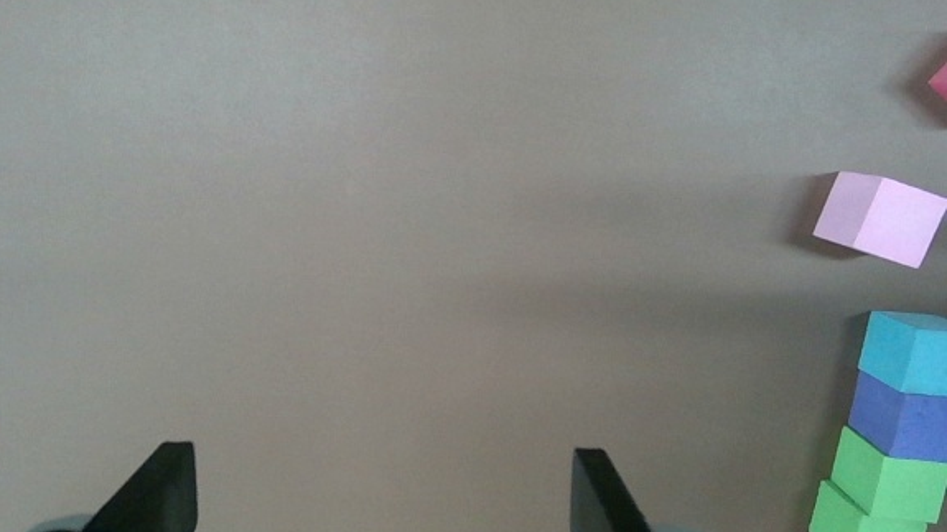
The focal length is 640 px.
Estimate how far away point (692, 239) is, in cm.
59.1
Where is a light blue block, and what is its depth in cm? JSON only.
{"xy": [905, 346], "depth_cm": 55.2}
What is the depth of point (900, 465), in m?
0.56
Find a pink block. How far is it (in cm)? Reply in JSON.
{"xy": [883, 216], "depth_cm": 52.3}
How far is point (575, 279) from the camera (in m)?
0.60
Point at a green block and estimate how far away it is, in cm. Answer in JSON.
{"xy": [901, 488], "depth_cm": 56.5}
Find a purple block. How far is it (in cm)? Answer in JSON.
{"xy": [905, 425], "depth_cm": 55.5}
